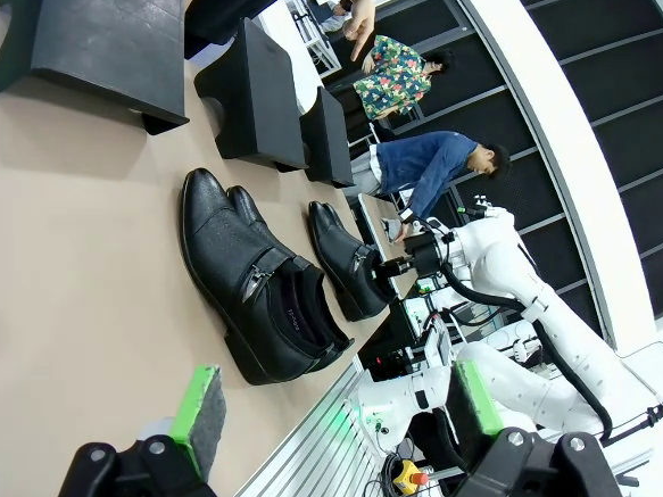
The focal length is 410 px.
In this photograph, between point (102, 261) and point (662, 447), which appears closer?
point (102, 261)

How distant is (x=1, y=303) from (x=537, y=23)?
510.3 cm

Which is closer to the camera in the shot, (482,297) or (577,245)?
(482,297)

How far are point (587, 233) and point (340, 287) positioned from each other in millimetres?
4117

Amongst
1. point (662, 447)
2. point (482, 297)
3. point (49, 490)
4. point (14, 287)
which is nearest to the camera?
point (49, 490)

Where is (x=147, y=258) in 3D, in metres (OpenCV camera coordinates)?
(-0.189, 0.010, 0.395)

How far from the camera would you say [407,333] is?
2.17m

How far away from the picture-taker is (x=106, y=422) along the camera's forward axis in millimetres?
262

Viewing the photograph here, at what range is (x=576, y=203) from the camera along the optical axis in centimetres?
392.6

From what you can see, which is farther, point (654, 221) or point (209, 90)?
point (654, 221)

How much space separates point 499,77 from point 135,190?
4.69 m

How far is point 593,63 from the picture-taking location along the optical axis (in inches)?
144.18

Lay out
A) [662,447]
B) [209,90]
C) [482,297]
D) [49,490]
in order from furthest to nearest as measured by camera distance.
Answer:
[662,447]
[482,297]
[209,90]
[49,490]

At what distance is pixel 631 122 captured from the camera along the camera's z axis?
361.5 centimetres

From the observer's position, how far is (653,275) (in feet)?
12.23

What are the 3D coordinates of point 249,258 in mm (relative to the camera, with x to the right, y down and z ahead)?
(-89, 11, 444)

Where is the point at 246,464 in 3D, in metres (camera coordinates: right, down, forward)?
(-0.092, 0.231, 0.394)

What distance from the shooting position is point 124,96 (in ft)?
1.08

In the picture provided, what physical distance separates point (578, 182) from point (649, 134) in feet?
3.75

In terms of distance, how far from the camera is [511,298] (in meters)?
0.75

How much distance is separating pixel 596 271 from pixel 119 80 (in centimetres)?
478.9

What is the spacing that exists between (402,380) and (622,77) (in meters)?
4.60

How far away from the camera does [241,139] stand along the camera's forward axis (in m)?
0.61
